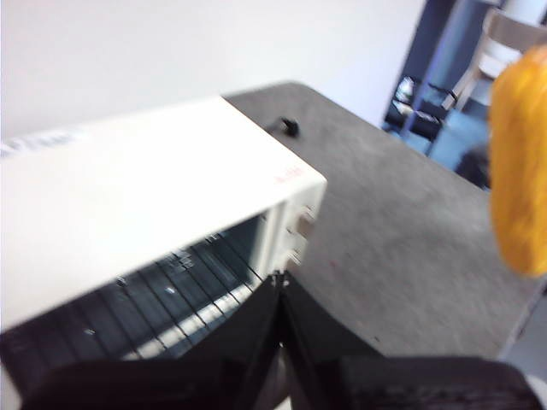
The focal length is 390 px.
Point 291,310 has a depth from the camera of 0.100 metres.
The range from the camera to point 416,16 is 1.416 metres.
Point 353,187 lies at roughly 0.785 metres from the camera.
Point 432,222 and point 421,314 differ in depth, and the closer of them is point 421,314.
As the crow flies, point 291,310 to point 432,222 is 0.714 metres.
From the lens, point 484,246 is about 0.725 metres away.
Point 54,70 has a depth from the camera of 0.648 metres.
